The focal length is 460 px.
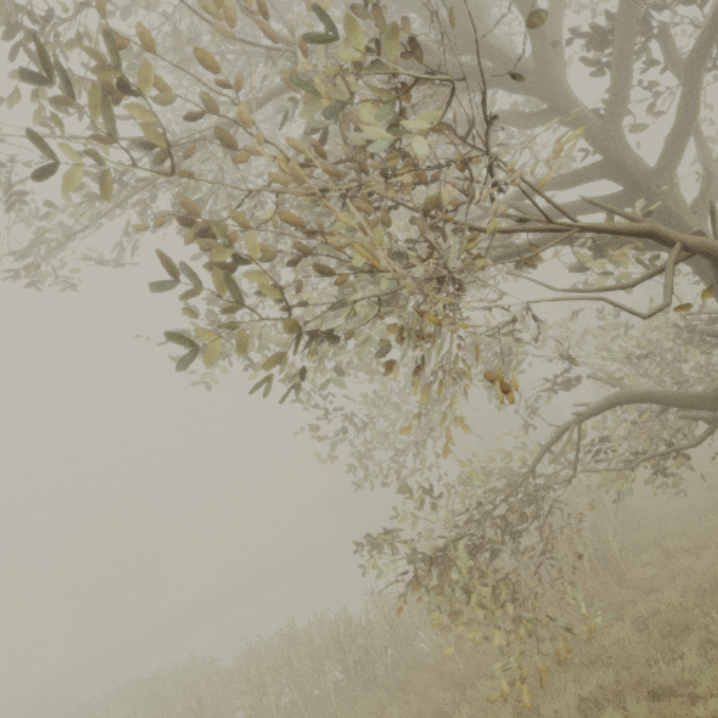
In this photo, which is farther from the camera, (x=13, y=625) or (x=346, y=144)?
(x=13, y=625)

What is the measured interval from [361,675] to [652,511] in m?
9.37

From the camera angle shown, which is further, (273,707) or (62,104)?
(273,707)

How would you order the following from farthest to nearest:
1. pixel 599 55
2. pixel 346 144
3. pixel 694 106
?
pixel 599 55 → pixel 694 106 → pixel 346 144

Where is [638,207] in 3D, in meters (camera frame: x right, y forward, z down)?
(3.10, 4.93, -1.68)

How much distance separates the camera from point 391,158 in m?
3.06

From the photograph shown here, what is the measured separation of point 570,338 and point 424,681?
763 centimetres

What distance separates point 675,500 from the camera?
12451 mm

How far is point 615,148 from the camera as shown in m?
5.74

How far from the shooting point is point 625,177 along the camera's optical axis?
19.1ft

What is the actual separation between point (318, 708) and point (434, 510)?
20.9 ft

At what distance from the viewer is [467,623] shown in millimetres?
6058

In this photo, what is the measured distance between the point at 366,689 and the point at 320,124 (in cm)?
1200

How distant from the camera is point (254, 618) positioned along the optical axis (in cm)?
3212

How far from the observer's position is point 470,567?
7064mm

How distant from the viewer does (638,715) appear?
5.85m

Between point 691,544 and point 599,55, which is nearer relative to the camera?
point 599,55

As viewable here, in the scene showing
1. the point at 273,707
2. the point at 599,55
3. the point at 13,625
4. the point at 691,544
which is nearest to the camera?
the point at 599,55

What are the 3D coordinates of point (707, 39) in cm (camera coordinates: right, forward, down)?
(378, 479, -347)
